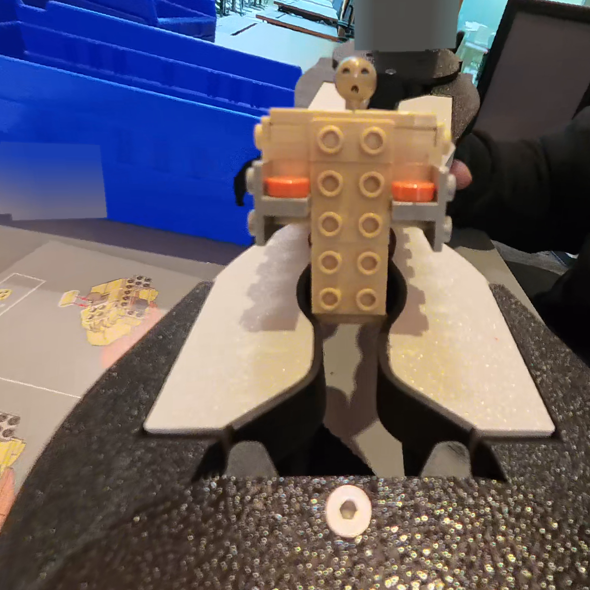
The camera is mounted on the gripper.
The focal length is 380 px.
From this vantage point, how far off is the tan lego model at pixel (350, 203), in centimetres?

Somewhere near 7.3 centimetres.

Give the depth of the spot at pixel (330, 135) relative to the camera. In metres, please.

The depth is 0.068 metres.

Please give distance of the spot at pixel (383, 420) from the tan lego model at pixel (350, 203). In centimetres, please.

Looks like 4.4 centimetres.

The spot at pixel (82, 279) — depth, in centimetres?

Somewhere near 24.9 centimetres.

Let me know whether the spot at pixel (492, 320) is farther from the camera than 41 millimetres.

yep

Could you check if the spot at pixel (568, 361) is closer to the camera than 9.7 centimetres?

yep

